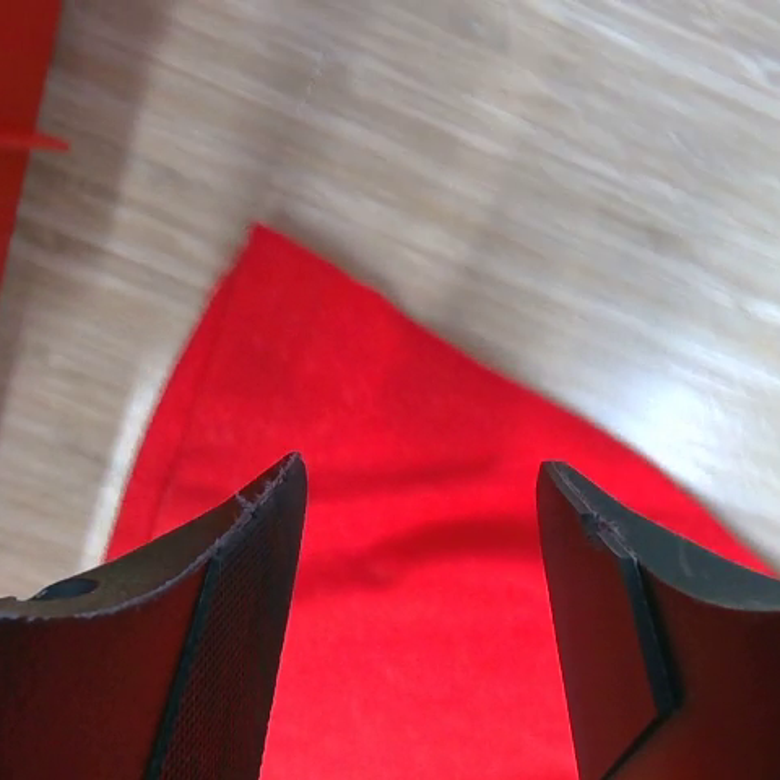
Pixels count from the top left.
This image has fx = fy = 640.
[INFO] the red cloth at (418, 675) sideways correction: 0.4 centimetres to the left
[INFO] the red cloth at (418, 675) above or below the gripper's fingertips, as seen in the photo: below
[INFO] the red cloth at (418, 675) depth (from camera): 21.2 centimetres
